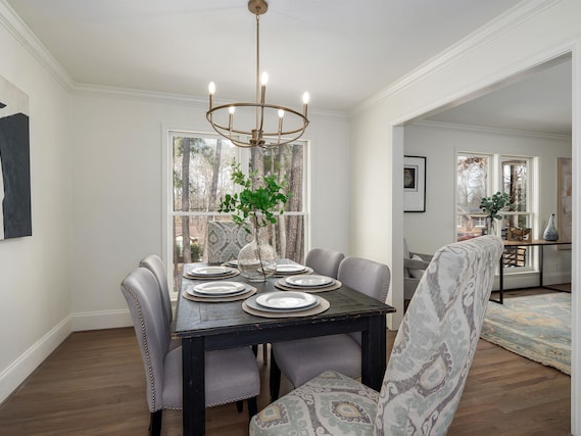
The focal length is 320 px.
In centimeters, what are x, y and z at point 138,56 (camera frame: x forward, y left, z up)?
(265, 125, 132)

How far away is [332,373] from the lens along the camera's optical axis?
4.89 feet

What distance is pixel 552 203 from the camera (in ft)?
17.3

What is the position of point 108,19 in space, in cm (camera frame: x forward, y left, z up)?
(215, 121, 131)

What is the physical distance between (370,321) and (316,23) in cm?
193

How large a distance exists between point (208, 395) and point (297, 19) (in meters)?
2.25

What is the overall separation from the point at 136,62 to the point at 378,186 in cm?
261

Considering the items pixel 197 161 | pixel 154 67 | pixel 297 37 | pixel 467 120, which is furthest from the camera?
pixel 467 120

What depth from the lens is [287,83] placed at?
3.19 metres

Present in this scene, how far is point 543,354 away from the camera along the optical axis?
9.08ft

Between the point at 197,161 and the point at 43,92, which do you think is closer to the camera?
the point at 43,92

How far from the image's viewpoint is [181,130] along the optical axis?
356 centimetres

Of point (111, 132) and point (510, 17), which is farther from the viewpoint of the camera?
point (111, 132)

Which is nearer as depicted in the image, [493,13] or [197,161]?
[493,13]

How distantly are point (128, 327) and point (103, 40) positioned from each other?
2.68m

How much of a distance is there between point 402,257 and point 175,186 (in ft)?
8.59

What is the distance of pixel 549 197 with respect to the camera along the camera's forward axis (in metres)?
5.24

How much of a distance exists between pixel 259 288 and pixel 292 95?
2.38 m

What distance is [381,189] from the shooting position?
3.53m

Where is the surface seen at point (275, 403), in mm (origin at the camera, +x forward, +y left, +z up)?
(1274, 60, -729)

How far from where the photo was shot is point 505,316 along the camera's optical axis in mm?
3796

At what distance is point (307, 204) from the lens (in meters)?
4.07

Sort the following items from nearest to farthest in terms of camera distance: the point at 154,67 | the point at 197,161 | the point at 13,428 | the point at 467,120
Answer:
the point at 13,428, the point at 154,67, the point at 197,161, the point at 467,120
